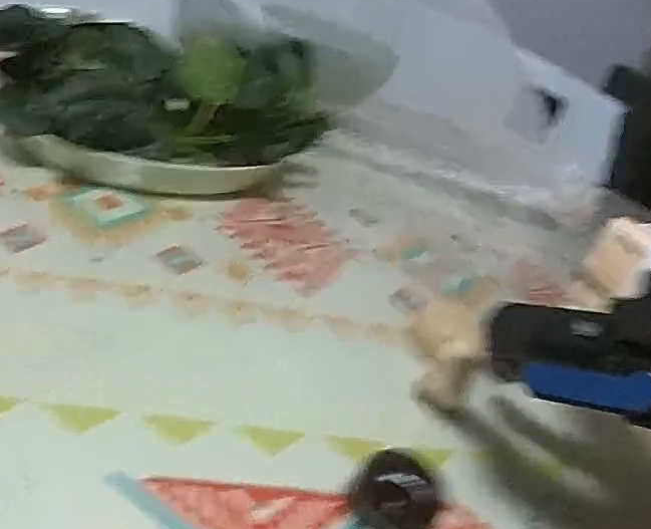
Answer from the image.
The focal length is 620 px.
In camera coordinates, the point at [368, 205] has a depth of 0.396 m.
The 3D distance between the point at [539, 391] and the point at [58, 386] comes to 0.170 m.
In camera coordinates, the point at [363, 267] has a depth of 0.317 m.
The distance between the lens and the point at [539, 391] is 0.220 m.
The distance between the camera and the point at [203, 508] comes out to 0.159 m.
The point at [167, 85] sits 0.310 m from the camera.
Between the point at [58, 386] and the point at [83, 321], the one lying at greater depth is the point at [83, 321].
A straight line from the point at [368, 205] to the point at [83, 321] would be 0.226 m long.
